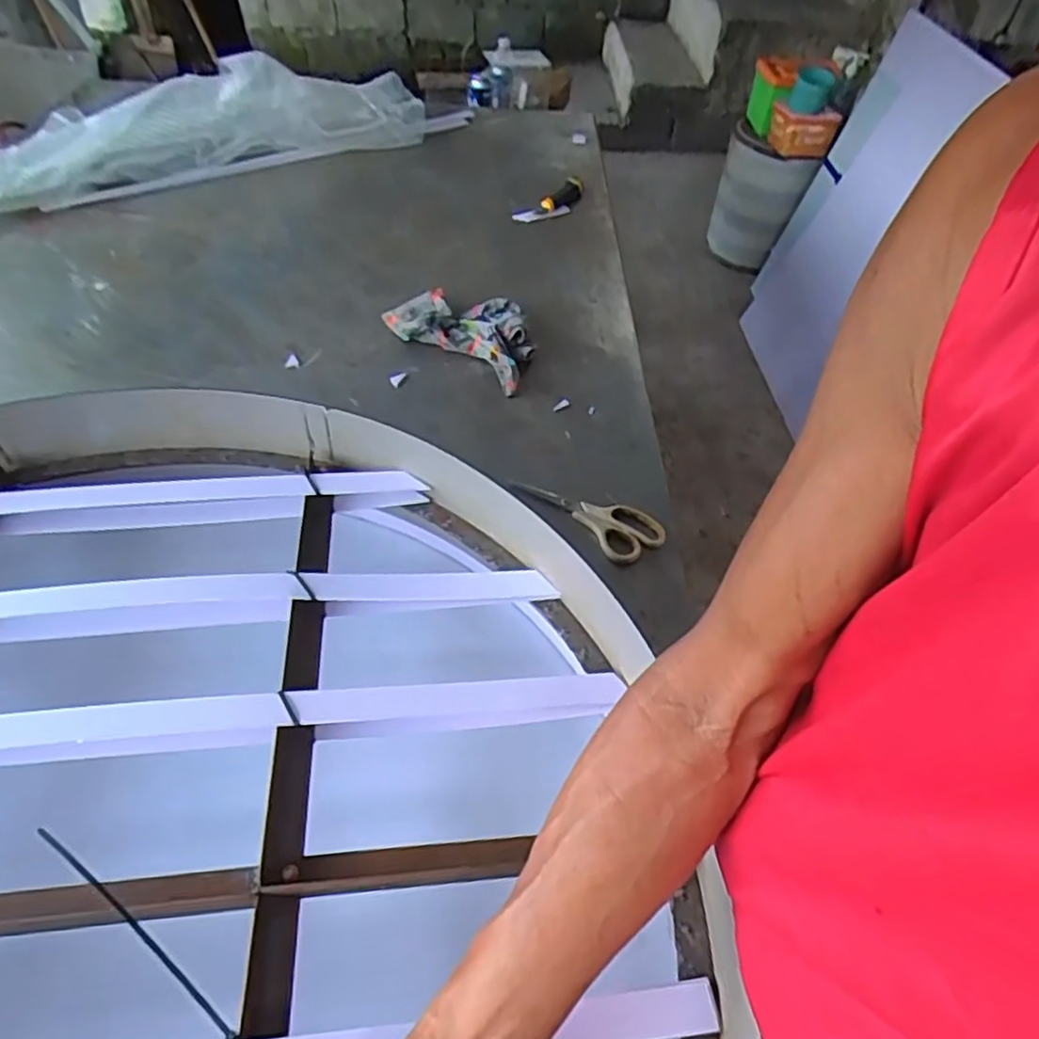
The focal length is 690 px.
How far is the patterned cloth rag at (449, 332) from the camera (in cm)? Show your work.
Endpoints: (381, 314), (517, 387)
Actual size ≈ 22.9 cm
Apparent size = √((517 - 381)² + (387 - 314)²) = 154 px
Distance = focal length · actual size / apparent size = 690 · 22.9 / 154 = 102.6 cm
